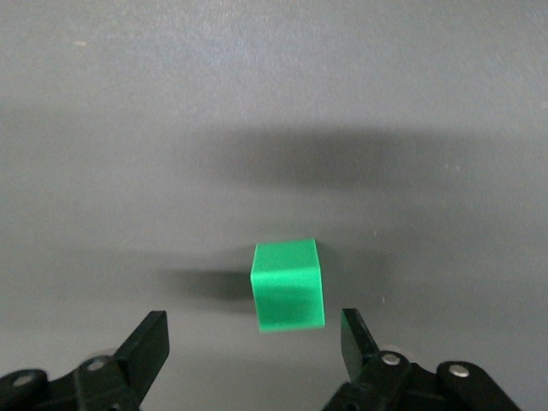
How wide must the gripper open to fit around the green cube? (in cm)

3.5

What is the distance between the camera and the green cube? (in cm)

16.4

